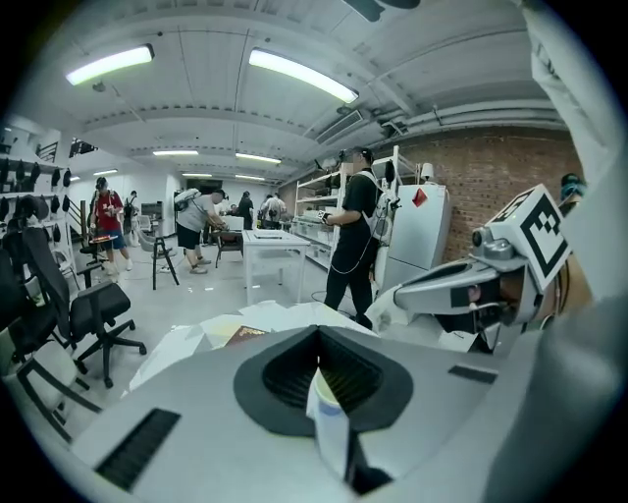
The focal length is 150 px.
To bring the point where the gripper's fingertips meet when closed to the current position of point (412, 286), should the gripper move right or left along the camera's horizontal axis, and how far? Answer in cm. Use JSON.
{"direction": "right", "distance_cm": 9.8}

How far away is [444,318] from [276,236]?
53.52 inches

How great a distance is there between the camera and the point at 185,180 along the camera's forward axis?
4458 mm

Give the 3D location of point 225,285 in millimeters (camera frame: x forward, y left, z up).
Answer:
(1930, 1272, -483)

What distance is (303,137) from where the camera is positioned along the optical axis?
2569mm

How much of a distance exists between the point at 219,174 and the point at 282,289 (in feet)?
17.452

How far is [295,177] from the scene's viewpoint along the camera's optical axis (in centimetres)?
484.0

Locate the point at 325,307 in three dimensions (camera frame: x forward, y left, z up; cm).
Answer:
(49.9, -4.3, -19.3)

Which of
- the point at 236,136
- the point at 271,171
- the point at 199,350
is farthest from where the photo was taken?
the point at 271,171

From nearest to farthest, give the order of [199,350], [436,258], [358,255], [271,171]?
[199,350]
[358,255]
[436,258]
[271,171]

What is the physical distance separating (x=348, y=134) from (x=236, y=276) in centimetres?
307.6

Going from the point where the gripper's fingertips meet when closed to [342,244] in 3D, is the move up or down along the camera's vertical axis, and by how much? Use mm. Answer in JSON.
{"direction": "up", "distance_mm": 114}

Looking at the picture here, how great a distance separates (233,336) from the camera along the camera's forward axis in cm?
26.2

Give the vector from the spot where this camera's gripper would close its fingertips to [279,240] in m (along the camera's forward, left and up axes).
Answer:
(1.254, 0.327, 0.166)

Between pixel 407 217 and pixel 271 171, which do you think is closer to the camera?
pixel 407 217

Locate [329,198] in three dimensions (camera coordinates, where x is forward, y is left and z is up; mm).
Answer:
(2611, -297, 979)

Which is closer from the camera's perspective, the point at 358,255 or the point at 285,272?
the point at 358,255

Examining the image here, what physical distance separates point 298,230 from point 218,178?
4138mm

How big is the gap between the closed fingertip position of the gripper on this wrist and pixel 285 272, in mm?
2602

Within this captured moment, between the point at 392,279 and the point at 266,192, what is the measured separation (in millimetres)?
5217

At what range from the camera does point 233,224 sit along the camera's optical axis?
271.4 cm

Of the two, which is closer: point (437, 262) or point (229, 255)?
point (437, 262)

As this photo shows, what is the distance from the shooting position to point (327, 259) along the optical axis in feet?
9.314

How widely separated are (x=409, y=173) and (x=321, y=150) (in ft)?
8.473

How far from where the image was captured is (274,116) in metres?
2.132

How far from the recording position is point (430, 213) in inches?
47.01

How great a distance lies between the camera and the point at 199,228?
2.021 m
